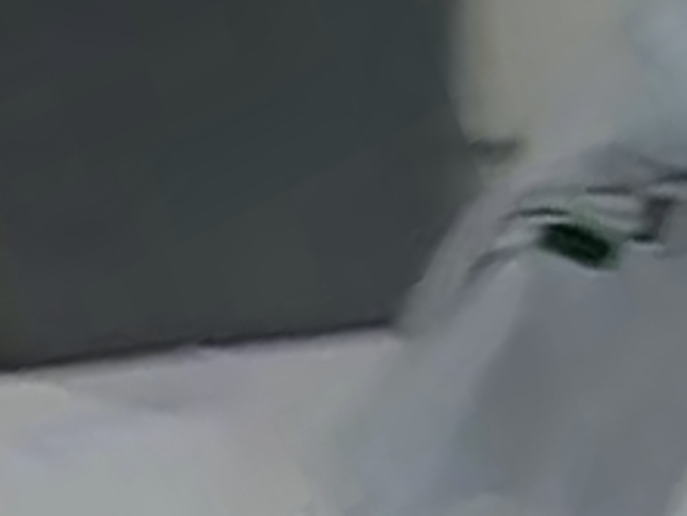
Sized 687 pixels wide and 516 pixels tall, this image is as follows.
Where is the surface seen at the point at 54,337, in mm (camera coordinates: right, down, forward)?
(-196, 54, 1274)

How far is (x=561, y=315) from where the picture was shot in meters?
0.498

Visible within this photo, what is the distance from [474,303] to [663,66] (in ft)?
0.272

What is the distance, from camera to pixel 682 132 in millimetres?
468

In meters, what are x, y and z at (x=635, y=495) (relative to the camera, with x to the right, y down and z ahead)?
(0.081, 0.066, 0.507)

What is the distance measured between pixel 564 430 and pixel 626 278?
0.152 ft

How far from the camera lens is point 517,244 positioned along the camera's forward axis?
495 millimetres

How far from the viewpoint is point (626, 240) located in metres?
0.487

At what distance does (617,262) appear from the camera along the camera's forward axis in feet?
1.608

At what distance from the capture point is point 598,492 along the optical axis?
0.508 m

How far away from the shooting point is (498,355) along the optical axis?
0.504 metres

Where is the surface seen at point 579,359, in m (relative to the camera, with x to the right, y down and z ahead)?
(0.064, 0.027, 0.501)

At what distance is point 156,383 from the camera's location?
48.61 inches

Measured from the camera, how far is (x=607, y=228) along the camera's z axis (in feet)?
1.600
